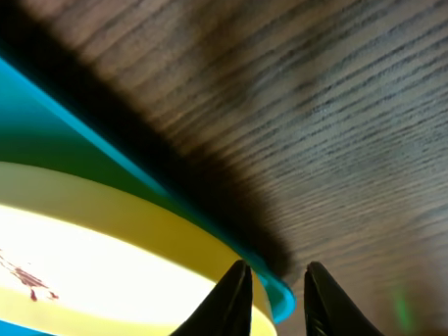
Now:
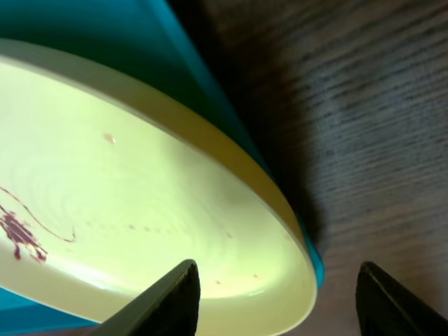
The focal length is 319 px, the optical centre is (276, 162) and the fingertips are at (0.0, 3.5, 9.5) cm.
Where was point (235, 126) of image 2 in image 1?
[173, 199]
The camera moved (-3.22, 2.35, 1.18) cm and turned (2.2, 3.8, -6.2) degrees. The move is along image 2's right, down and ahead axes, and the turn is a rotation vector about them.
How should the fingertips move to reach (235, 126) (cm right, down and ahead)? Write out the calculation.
Same point in image 1: (173, 199)
Lens distortion: small
Corrected for the turn = (173, 199) rotated by (-2.2, -3.8, 6.2) degrees = (144, 200)
Parallax in x = 144 - 235 = -91 px
Pixels from centre = 144 - 276 = -132 px
Depth = (focal length × move right - pixels from centre × move ahead) / parallax = (319 × (-3.22) - (-132) × 1.18) / (-91) = (-1027.18 - (-155.76)) / (-91) = -871.42 / (-91) = 9.6 cm
Right of the camera = (x - centre x) × depth / focal length = (235 - 276) × 9.6 / 319 = -1.2 cm
Down from the camera = (y - centre y) × depth / focal length = (126 - 162) × 9.6 / 319 = -1.1 cm
From the fingertips = (right, down, depth) - fingertips = (-1.2, -1.1, 9.6) - (0.0, 3.5, 9.5) = (-1.2, -4.6, 0.1) cm
If I closed now, would that point be between the fingertips? no
